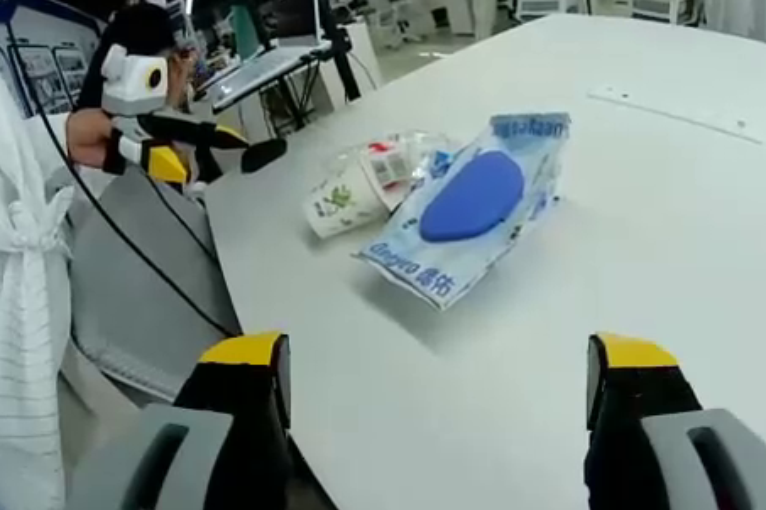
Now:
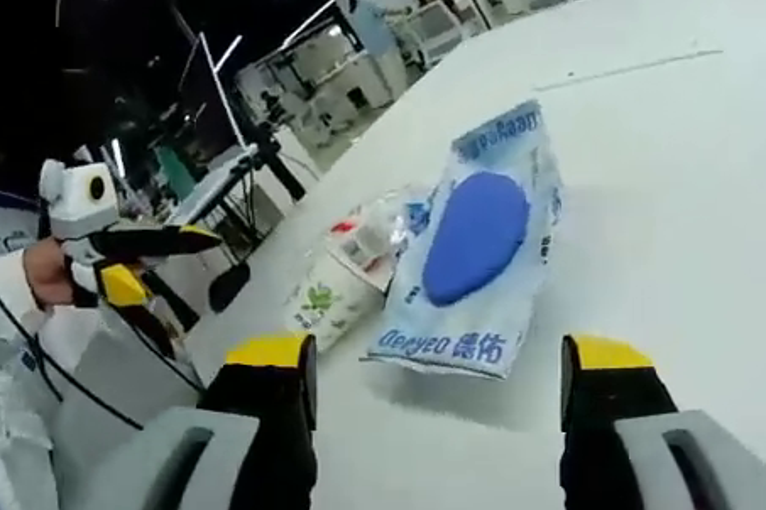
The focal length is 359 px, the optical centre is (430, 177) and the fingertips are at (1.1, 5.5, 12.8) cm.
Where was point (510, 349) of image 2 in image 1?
[455, 292]
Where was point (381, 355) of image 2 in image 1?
[368, 257]
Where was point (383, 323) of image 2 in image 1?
[379, 235]
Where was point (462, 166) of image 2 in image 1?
[492, 139]
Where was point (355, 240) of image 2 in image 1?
[385, 162]
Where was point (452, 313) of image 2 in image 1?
[430, 248]
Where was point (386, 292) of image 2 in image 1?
[392, 212]
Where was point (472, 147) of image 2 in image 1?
[504, 129]
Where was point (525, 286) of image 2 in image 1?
[486, 253]
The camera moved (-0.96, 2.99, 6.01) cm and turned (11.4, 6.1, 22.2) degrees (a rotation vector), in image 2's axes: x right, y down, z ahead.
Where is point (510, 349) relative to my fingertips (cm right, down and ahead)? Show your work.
In image 1: (455, 292)
Lens distortion: too large to triangulate
Estimated depth ≈ 16.2 cm
Right of the camera ≈ 4.0 cm
Down from the camera ≈ 8.7 cm
From the fingertips = (right, down, depth) - fingertips = (4.0, 8.7, 16.2) - (1.1, 5.5, 12.8) = (2.9, 3.2, 3.4) cm
Between the fingers? no
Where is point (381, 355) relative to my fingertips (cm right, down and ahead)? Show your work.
In image 1: (368, 257)
Lens distortion: too large to triangulate
Estimated depth ≈ 20.3 cm
Right of the camera ≈ -3.1 cm
Down from the camera ≈ 11.2 cm
From the fingertips = (right, down, depth) - fingertips = (-3.1, 11.2, 20.3) - (1.1, 5.5, 12.8) = (-4.2, 5.7, 7.5) cm
Between the fingers? no
